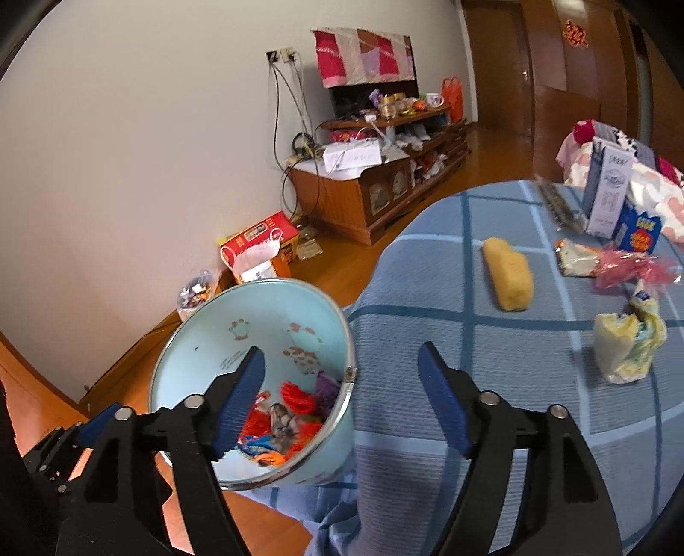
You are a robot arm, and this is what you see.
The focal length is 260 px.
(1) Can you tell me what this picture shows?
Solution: A two-fingered gripper reaches over a cloth-covered surface with packets and a yellowish item on it, beside a container of colourful wrappers, in a room with a wooden cabinet and a TV.
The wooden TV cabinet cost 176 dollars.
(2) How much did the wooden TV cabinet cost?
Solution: 176 dollars
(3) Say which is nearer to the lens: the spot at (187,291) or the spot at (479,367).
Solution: spot at (479,367)
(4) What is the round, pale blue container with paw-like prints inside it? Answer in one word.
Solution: Bucket
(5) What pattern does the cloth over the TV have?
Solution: It has red and pale patches, some with a light pattern on the red.
